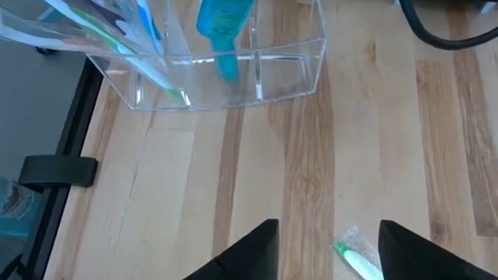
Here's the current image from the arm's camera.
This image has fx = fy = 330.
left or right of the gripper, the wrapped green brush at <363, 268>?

Right.

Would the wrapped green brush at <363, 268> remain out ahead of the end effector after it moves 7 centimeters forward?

Yes.

